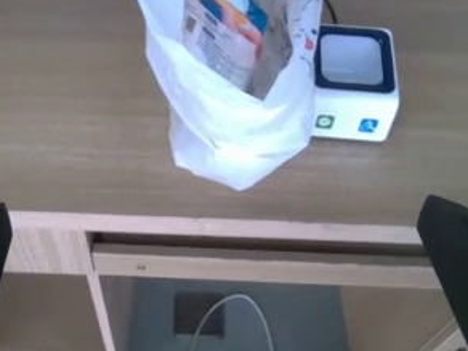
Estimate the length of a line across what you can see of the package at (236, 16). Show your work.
Physical span ≈ 7.3 cm
Endpoints: (185, 16), (266, 16)
Apparent span = 266 - 185 = 81 px
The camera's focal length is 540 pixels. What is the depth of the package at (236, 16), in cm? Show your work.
Distance from the camera = focal length · physical span / apparent span = 540 · 7.3 / 81 = 48.7 cm
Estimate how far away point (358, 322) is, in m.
1.097
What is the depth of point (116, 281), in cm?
84.9
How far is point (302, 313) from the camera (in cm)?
120.9
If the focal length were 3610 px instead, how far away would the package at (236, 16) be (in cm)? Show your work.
Distance from the camera = focal length · physical span / apparent span = 3610 · 7.3 / 81 = 325.3 cm
